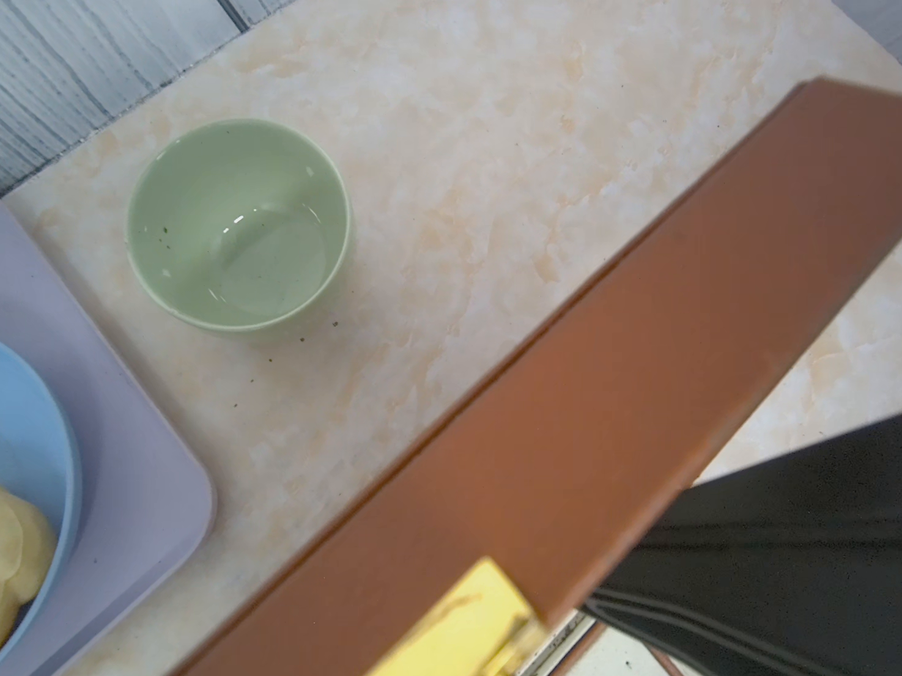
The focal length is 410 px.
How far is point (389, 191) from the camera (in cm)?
28.5
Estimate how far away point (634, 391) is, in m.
0.065
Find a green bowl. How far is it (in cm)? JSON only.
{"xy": [238, 217], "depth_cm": 24.4}
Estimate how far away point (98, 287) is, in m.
0.253
